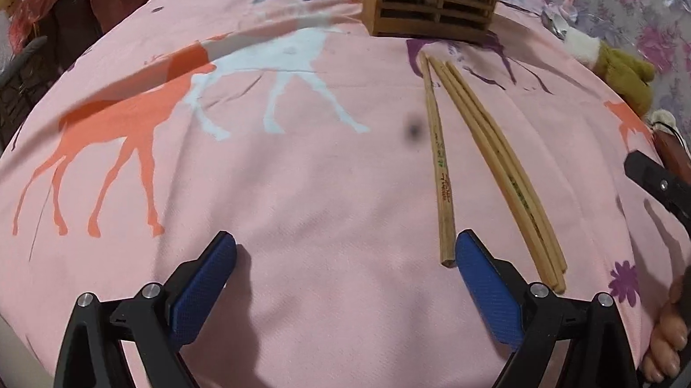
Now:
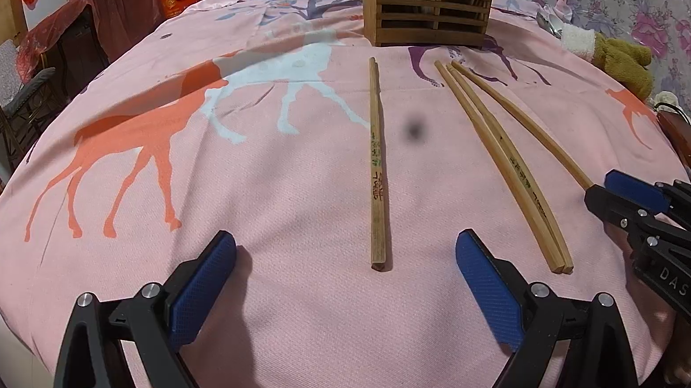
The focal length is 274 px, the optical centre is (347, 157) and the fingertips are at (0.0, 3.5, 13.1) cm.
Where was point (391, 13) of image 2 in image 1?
[392, 2]
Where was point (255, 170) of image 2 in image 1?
[238, 172]
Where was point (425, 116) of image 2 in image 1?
[420, 119]
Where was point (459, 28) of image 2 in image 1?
[462, 23]
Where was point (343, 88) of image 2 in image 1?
[335, 82]
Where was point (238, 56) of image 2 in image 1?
[228, 40]
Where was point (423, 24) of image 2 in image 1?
[425, 15]
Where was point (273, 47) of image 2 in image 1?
[265, 30]
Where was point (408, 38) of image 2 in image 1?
[407, 29]
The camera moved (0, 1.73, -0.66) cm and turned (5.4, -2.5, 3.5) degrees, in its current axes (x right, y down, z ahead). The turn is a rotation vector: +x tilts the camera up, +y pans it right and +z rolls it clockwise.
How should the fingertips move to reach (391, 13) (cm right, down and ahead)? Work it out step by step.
Same point in image 1: (392, 2)
Lens distortion: too large to triangulate
Depth ≈ 25.0 cm
Right of the camera ≈ 4.5 cm
Down from the camera ≈ -14.8 cm
From the fingertips = (right, down, depth) − fingertips = (4.5, -14.8, 25.0) − (0.0, 3.5, 13.1) = (4.5, -18.3, 11.9) cm
Between the fingers? no
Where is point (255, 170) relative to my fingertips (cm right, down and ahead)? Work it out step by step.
Same point in image 1: (238, 172)
Lens distortion: small
With the camera's turn undone = (238, 172) rotated by (-5.4, 2.5, -3.5) degrees = (252, 204)
Parallax in y = 204 − 170 = 34 px
Pixels from centre = 204 − 157 = 47 px
Depth = (focal length × move down − pixels from centre × move ahead) ÷ parallax = (274 × 1.73 − 47 × (-0.66)) ÷ 34 = (474.02 − (-31.02)) ÷ 34 = 505.04 ÷ 34 = 14.9 cm
Right of the camera ≈ -5.2 cm
Down from the camera ≈ 0.7 cm
From the fingertips = (right, down, depth) − fingertips = (-5.2, 0.7, 14.9) − (0.0, 3.5, 13.1) = (-5.2, -2.8, 1.8) cm
Between the fingers? no
